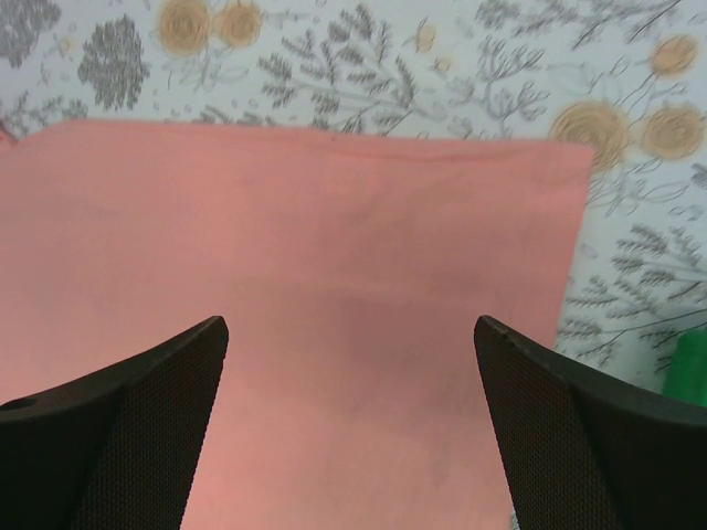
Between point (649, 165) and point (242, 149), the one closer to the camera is point (649, 165).
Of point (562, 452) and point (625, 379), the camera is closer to point (562, 452).
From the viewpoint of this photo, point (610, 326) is 23.6 cm away.
